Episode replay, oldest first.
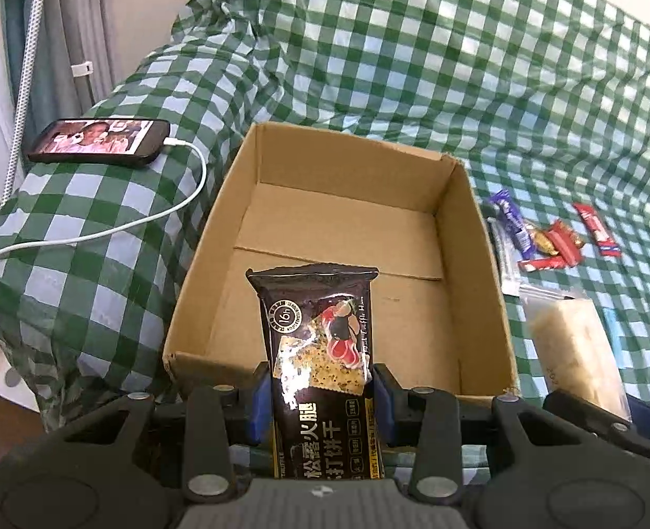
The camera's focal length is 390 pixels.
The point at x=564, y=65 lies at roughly 60.1 centimetres from the camera.
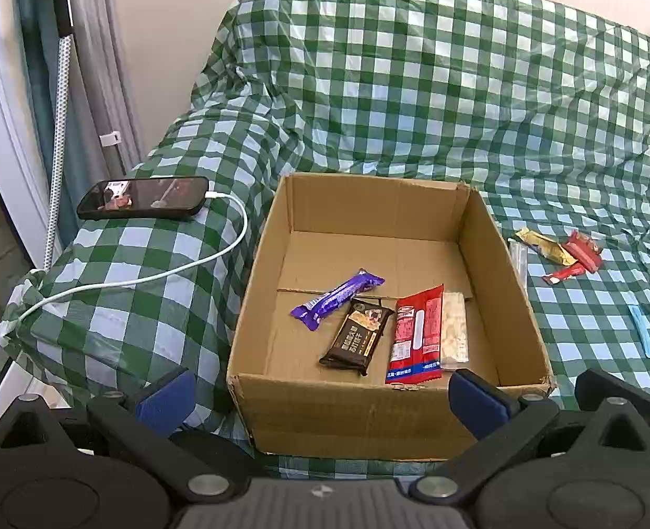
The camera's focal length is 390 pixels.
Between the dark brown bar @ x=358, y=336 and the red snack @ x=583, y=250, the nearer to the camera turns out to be the dark brown bar.
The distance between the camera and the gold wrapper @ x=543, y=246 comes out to 58.8 centimetres.
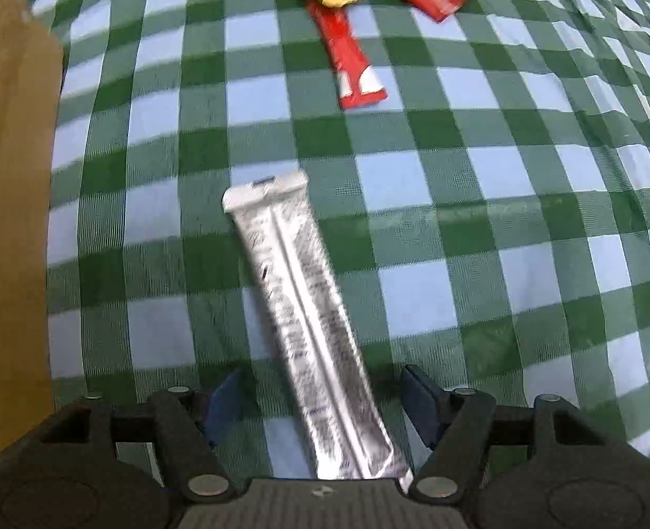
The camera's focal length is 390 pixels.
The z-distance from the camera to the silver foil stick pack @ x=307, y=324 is 15.3 centimetres.
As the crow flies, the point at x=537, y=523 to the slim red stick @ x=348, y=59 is 21.1 centimetres.
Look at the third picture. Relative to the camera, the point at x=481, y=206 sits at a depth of 17.5 centimetres.
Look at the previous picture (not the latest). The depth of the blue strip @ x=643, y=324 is 44.7 centimetres.
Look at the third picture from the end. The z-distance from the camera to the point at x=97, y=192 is 30.9 centimetres.
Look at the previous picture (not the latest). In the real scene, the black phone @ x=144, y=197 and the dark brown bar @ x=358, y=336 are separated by 28.7 centimetres, point to point.
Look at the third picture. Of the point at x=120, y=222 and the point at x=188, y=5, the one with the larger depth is the point at x=188, y=5.
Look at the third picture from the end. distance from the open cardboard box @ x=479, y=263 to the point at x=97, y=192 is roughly 38.0 centimetres
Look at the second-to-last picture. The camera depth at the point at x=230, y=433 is 37.3 centimetres.
